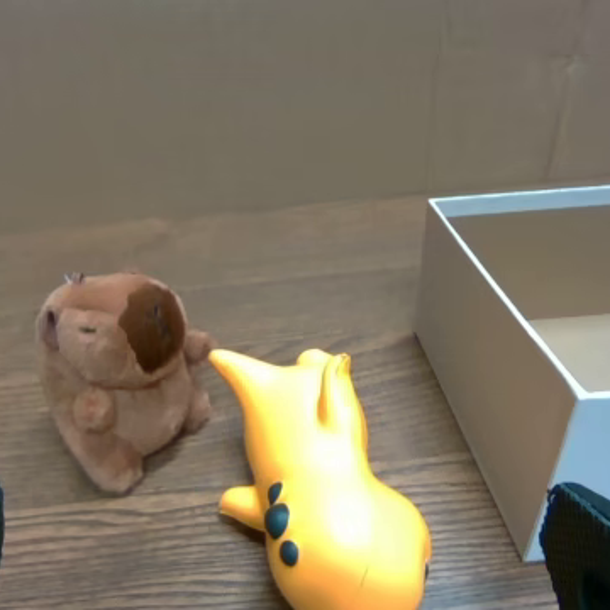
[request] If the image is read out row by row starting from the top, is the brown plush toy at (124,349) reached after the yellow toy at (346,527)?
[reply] no
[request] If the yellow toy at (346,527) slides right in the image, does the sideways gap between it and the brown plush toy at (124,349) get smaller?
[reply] no
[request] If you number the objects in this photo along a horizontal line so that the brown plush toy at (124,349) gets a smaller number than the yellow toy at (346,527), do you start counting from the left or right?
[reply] left
